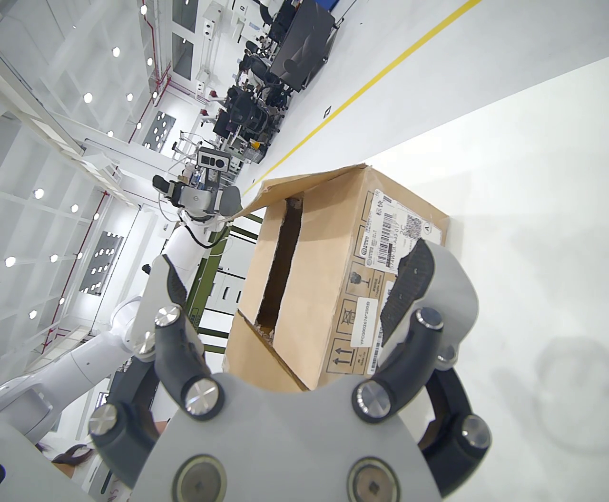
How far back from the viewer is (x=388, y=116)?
1.52m

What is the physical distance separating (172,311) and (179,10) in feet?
24.48

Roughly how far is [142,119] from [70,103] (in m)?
2.04

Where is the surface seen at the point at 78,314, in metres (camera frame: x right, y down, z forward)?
(-5.369, 1.842, 5.184)

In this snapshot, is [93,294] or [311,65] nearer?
[311,65]

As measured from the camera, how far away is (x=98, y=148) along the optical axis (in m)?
4.37

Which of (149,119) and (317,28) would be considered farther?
(149,119)

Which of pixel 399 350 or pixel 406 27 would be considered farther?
pixel 406 27

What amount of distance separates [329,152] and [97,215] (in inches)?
252.45

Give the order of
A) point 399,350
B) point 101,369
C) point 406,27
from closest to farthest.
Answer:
point 399,350, point 101,369, point 406,27

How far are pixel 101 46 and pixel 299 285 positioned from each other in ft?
20.40

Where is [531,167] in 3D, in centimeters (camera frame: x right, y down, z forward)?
(26.2, -8.2, 23.0)

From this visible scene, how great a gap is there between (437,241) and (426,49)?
186.0 centimetres

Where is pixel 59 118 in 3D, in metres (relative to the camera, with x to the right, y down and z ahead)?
(-4.096, -2.099, 3.516)

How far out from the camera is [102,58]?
12.678 ft

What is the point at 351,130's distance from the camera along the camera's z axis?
1890mm

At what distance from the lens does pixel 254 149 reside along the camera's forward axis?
3.88 metres

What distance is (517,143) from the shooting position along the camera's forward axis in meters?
0.25

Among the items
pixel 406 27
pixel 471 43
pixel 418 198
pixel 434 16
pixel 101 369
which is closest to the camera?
pixel 418 198

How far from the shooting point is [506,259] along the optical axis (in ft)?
0.75

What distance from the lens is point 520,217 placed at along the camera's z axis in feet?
0.74

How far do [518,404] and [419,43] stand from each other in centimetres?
214.7

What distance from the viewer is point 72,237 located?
5170mm
